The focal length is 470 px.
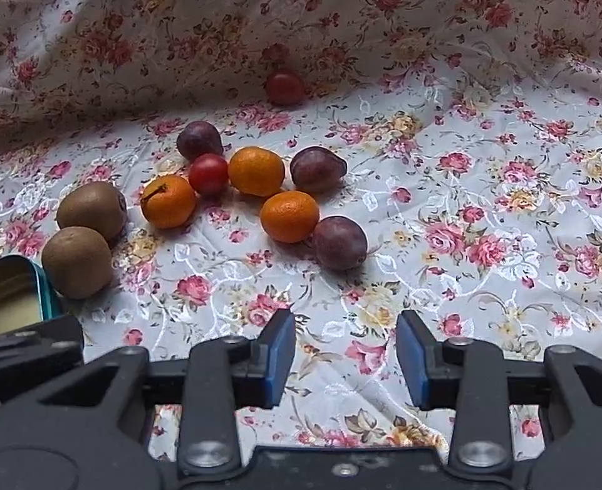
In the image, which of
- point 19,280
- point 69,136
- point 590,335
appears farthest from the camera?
point 69,136

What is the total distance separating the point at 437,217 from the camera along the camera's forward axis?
1.111 feet

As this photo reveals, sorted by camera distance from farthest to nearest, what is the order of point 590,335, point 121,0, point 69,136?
point 69,136 > point 121,0 > point 590,335

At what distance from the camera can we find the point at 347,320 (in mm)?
301

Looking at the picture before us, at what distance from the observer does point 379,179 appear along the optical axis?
0.362 meters

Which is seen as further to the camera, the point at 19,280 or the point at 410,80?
the point at 410,80

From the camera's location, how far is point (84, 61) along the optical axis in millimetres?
412

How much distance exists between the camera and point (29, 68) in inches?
15.55

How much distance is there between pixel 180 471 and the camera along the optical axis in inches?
2.26

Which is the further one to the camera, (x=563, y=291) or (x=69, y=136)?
(x=69, y=136)

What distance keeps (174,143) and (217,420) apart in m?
0.387

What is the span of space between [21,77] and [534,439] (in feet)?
1.764

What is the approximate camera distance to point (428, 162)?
373 mm

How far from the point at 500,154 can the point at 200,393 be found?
360 mm

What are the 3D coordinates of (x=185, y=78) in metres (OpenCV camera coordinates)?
(-0.119, -0.164, 0.437)

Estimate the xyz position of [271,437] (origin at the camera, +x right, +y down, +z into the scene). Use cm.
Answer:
(-1.9, 11.5, 26.4)

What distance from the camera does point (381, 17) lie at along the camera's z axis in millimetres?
393

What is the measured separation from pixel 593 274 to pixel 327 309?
19.3 centimetres

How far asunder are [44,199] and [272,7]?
280 mm

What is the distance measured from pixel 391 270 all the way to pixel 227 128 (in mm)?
210

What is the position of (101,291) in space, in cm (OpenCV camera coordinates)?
(-15.4, 3.7, 33.6)

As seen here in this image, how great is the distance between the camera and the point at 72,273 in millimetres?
306
